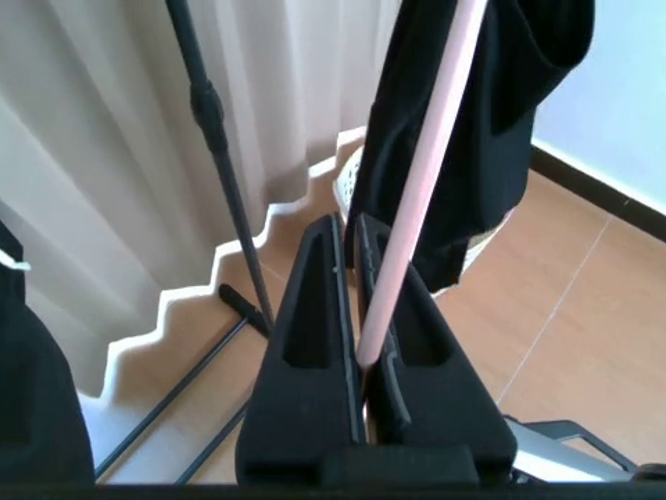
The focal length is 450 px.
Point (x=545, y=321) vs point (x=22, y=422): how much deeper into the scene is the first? 879 millimeters
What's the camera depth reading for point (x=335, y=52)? 1056 millimeters
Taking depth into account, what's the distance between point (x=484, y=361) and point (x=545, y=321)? 209 millimeters
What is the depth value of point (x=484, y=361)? 1148 millimeters
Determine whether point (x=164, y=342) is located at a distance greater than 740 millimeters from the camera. Yes
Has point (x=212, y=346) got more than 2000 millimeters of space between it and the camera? No
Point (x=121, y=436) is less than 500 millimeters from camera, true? No
